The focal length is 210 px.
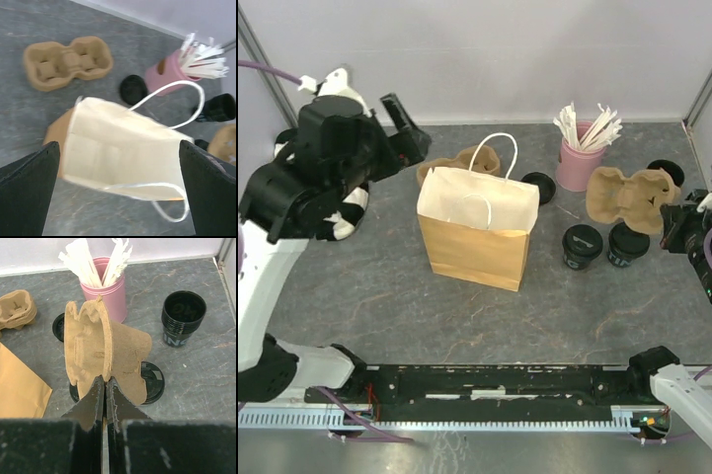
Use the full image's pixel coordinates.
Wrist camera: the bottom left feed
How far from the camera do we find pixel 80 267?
456 millimetres

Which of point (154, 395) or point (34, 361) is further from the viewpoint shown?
point (34, 361)

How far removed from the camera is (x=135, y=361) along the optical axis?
0.598 ft

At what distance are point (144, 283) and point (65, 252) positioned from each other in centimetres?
28.6

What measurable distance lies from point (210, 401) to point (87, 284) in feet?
1.287

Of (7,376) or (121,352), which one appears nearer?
(121,352)

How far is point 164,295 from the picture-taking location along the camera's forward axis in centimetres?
64.3

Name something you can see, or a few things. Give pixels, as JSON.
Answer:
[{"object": "brown pulp carrier tray", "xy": [102, 353]}]

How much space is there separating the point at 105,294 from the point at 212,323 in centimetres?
30.7

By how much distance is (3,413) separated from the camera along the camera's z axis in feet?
1.187

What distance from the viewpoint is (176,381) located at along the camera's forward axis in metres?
0.525

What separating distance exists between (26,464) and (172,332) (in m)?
0.483

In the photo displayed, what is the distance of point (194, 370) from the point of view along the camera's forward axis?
0.534m

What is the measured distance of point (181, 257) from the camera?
0.713 m

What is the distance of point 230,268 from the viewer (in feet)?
2.186

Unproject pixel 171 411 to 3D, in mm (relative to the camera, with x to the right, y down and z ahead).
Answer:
(124, 128, 495)

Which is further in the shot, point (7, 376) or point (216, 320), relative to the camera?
point (216, 320)

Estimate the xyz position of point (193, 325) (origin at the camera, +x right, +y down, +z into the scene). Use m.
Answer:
(0.158, -0.064, 0.451)
